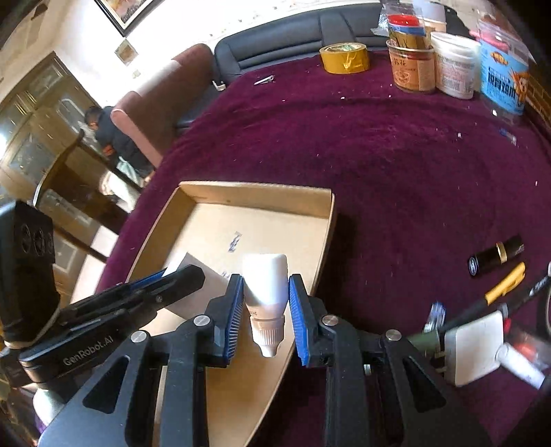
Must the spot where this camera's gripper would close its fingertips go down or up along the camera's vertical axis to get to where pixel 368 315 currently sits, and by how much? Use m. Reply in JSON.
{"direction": "down", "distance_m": 0.029}

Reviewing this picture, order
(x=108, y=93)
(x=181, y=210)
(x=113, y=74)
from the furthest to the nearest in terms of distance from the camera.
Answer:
(x=108, y=93) > (x=113, y=74) > (x=181, y=210)

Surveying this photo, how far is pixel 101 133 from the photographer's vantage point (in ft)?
3.39

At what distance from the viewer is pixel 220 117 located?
38.7 centimetres

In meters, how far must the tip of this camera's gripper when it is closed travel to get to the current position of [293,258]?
0.06

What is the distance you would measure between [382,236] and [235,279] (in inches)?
4.91

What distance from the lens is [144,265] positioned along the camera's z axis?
0.745ft

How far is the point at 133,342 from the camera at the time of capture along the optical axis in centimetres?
5.8

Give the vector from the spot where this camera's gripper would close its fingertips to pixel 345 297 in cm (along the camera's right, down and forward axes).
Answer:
(6.1, 1.8, 1.8)

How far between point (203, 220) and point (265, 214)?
3.24 inches

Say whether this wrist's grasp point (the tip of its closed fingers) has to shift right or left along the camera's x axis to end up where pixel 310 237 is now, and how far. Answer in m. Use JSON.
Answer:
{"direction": "right", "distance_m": 0.039}

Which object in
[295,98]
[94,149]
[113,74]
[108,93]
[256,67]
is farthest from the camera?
[108,93]

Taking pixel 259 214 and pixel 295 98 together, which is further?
pixel 295 98

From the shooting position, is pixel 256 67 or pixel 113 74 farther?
pixel 113 74

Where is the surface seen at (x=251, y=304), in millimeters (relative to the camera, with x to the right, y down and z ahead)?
(-7, 41, 105)

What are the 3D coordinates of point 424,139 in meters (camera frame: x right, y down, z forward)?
(0.187, -0.102, 0.180)

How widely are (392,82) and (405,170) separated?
218mm

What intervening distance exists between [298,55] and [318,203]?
1305 millimetres

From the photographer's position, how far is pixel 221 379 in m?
0.14

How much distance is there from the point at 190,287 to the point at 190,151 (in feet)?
0.99

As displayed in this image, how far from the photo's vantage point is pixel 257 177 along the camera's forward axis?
0.836 feet

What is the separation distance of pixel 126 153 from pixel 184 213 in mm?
1335

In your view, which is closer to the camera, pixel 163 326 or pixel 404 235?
pixel 404 235

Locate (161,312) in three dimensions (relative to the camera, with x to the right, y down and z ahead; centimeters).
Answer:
(-11.6, 9.7, 20.5)

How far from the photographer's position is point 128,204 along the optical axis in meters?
1.40

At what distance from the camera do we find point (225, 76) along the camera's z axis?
1209 millimetres

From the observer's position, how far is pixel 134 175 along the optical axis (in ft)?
4.46
